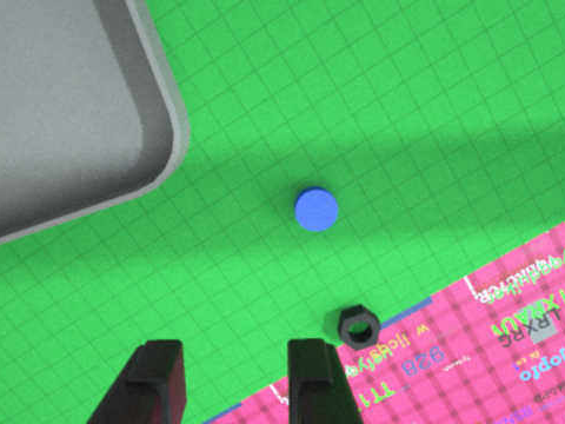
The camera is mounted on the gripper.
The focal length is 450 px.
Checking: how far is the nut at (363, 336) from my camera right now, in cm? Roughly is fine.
32 cm
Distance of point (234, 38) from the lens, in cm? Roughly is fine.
27 cm
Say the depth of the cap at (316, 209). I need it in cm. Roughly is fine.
28 cm
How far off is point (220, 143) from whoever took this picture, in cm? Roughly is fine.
28 cm
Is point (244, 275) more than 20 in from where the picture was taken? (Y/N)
N
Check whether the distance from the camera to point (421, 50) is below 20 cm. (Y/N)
N
